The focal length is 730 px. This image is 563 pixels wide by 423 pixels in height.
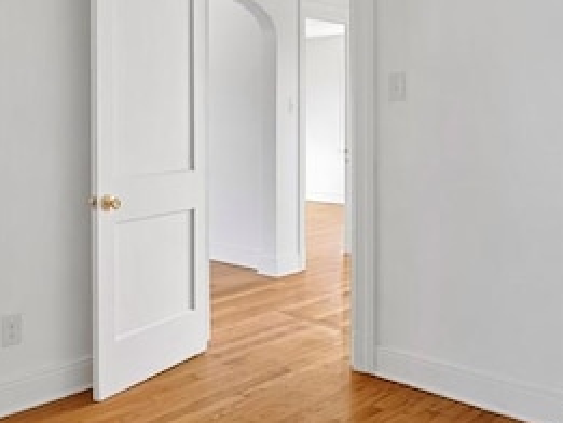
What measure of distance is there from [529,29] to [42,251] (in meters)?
2.19

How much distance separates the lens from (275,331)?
13.9 feet

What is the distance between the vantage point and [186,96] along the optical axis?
357 cm

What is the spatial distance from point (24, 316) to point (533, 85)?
2.27m

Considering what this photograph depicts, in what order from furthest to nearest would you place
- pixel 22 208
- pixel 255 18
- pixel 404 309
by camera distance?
pixel 255 18 → pixel 404 309 → pixel 22 208

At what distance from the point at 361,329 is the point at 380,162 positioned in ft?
2.60

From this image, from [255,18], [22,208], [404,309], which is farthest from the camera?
[255,18]

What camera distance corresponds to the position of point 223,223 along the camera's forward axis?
20.1ft

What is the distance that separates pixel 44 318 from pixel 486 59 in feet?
7.08

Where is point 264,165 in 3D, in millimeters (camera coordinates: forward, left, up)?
(5781, 148, 377)

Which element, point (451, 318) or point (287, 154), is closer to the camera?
point (451, 318)

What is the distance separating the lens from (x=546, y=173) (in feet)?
9.79

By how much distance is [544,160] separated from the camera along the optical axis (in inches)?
117

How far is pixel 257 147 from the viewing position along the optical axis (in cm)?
583

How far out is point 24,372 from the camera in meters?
3.02

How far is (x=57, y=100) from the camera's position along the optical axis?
3042 mm

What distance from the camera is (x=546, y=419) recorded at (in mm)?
3052

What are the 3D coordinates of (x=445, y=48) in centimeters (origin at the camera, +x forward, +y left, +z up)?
(322, -70, 72)

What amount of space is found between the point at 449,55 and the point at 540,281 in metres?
1.00

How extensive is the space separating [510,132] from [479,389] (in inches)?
42.3

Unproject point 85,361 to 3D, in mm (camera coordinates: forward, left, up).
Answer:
(3274, 884, -664)

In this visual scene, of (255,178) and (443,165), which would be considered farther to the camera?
(255,178)

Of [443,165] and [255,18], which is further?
[255,18]
